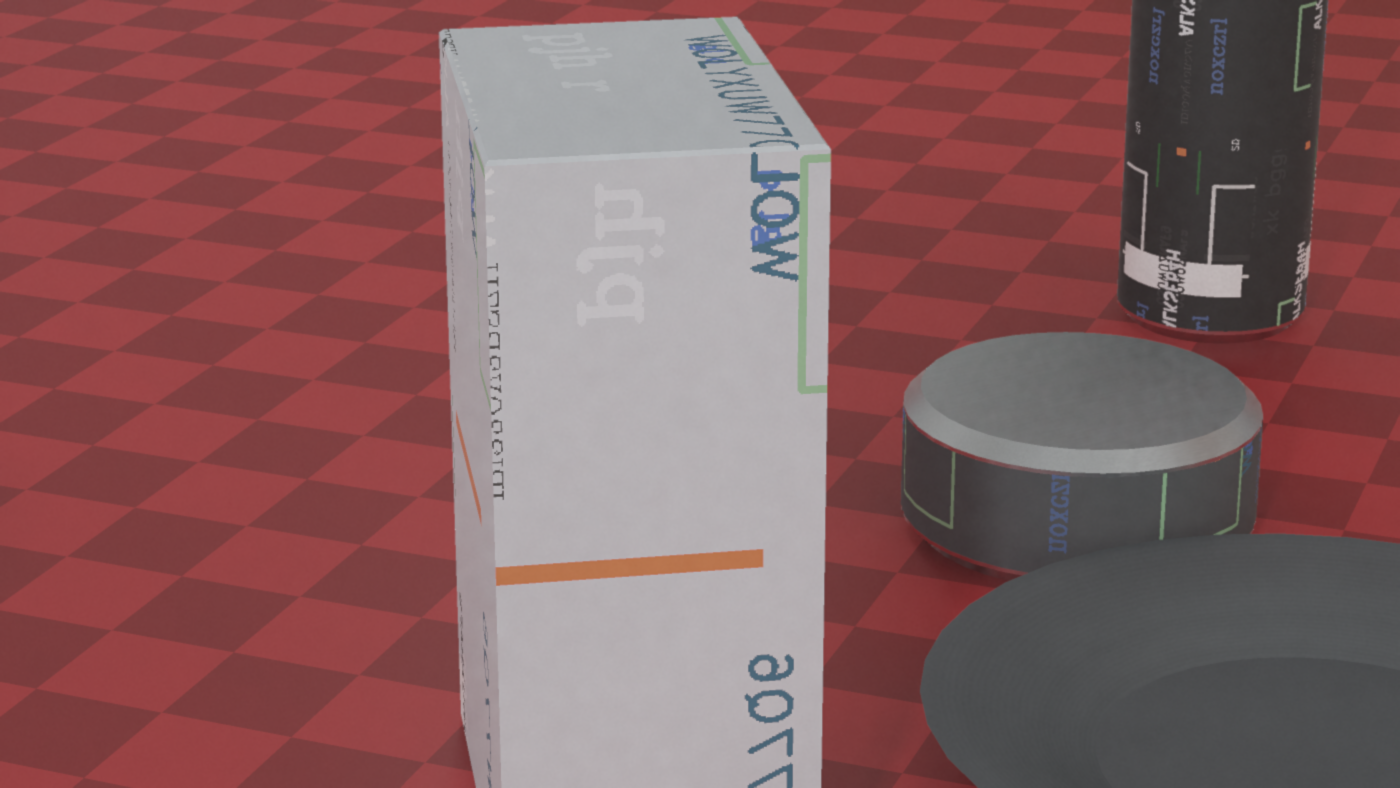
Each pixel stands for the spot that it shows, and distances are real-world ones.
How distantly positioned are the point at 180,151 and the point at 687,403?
531 millimetres

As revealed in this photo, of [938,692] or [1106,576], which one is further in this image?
[1106,576]

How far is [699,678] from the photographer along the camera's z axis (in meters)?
0.562

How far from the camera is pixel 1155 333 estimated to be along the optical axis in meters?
0.874

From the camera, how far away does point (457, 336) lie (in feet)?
1.978

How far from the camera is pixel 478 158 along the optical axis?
531 millimetres

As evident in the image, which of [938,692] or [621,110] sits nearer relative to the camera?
[621,110]

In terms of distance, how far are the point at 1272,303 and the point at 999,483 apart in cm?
18.4

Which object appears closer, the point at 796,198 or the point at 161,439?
the point at 796,198

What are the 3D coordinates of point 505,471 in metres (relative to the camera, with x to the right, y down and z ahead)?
(-0.034, 0.014, 0.541)

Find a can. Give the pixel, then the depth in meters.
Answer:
[1075,449], 0.703 meters

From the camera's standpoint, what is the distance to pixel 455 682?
0.672 metres

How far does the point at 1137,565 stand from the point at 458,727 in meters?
0.156

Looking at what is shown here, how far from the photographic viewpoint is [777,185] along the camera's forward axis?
531mm

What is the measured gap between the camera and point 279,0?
1.228 m

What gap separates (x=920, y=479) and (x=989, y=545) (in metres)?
0.025

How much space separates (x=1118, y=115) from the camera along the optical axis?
107.7cm

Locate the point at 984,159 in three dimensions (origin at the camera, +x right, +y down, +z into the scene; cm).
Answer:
(9.4, -7.8, 102.9)
